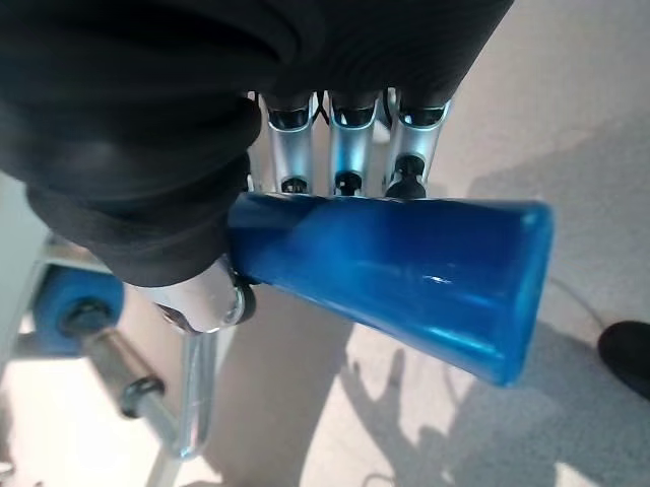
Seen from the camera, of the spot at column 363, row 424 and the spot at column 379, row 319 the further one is the spot at column 363, row 424.
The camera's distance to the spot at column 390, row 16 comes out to 6.7 centimeters.
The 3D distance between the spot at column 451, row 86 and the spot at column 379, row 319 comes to 8.3 centimeters.
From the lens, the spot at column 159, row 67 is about 4.3 centimeters away.
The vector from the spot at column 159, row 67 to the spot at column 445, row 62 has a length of 7.5 centimeters.
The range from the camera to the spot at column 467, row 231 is 6.5 centimeters.
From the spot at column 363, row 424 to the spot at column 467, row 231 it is 46.4 centimeters.
